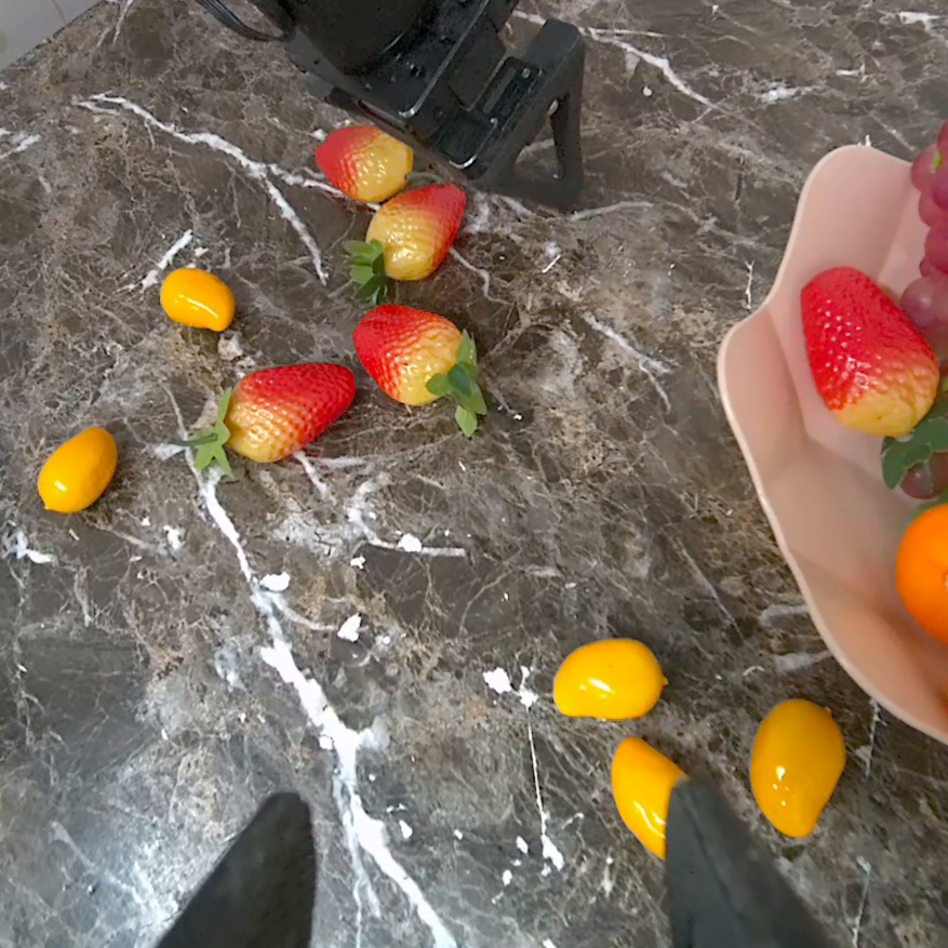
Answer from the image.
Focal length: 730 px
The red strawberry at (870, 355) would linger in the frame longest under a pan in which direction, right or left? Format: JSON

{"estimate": "right"}

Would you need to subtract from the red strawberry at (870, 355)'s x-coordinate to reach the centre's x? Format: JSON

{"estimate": "yes"}

